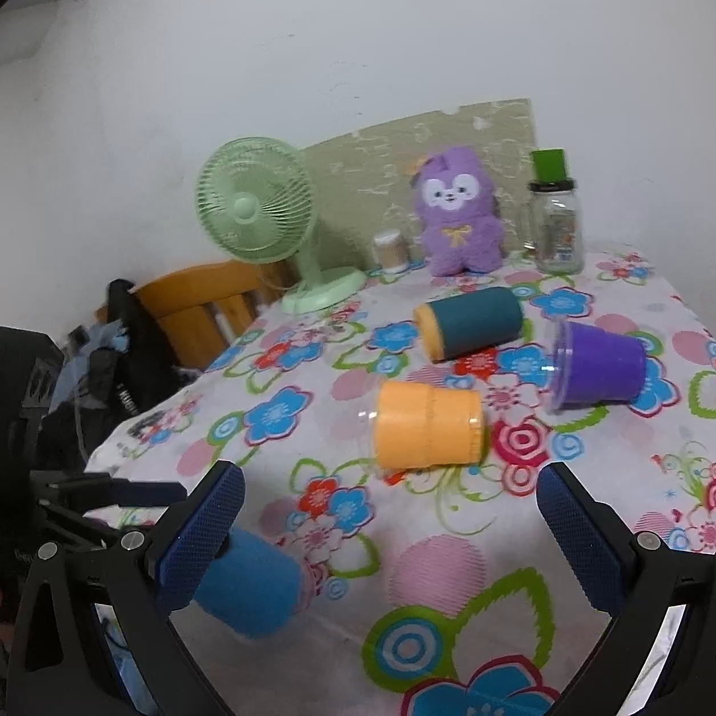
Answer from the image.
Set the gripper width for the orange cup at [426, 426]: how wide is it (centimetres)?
My estimate is 7.2 cm.

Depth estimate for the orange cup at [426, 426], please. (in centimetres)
Somewhere near 22.5 cm.

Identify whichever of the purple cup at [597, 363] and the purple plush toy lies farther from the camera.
The purple plush toy is the farther one.

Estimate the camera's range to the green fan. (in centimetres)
Somewhere near 45.6 cm.

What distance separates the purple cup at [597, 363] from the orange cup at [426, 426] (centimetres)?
approx 13.4 cm

